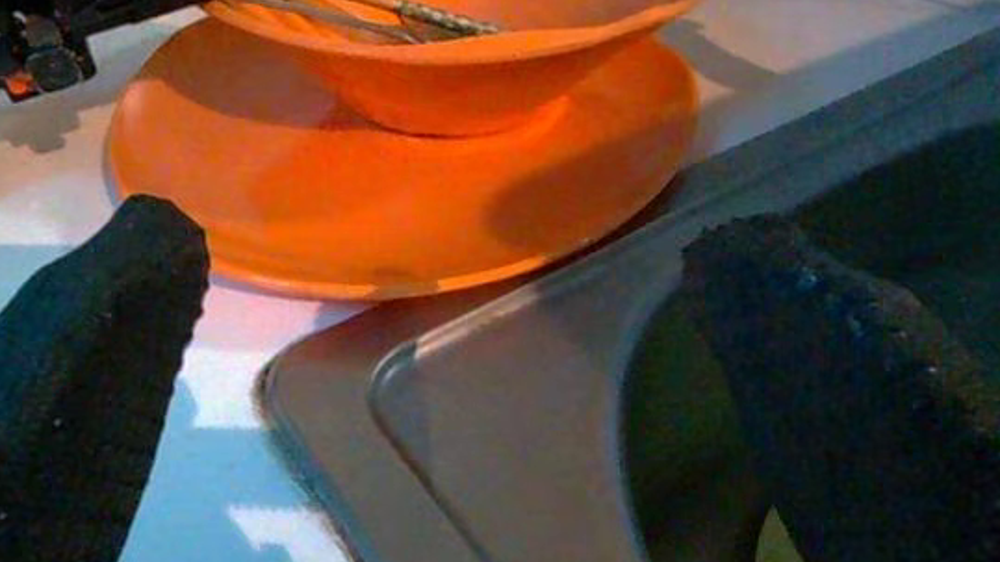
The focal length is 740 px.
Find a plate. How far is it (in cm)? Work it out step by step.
Pixel: (320, 203)
Endpoints: (107, 151), (673, 177)
Size in pixels = √((673 - 107)² + (177 - 151)²) = 567 px
Actual size ≈ 19.5 cm
Distance from the camera = focal length × actual size / size in pixels = 740 × 19.5 / 567 = 25.4 cm
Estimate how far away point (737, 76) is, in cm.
33.9
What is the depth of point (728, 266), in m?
0.09
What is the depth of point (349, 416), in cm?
17.8
